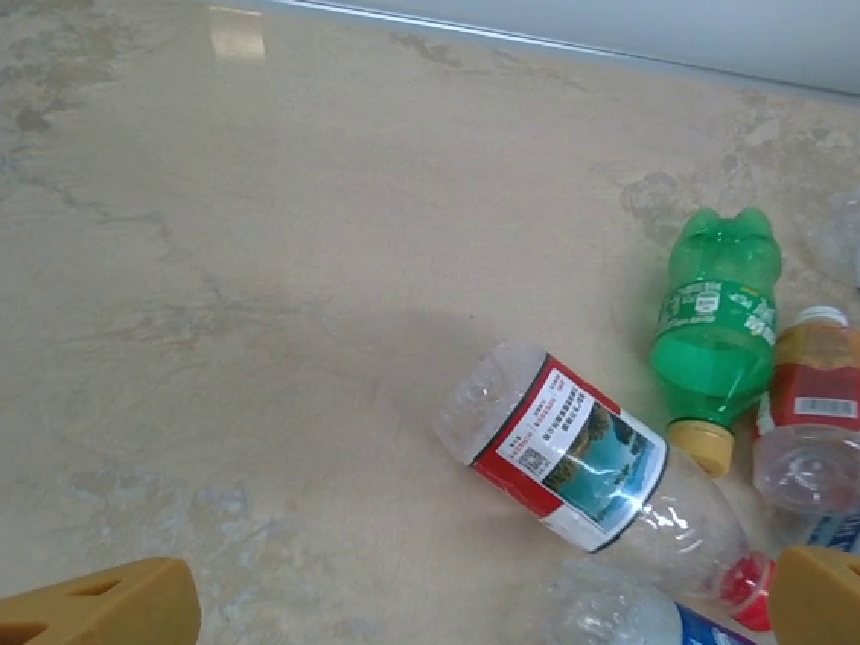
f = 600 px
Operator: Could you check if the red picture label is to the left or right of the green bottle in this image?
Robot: Left.
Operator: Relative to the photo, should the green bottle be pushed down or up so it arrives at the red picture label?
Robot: Down.
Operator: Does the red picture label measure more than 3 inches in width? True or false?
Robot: False.
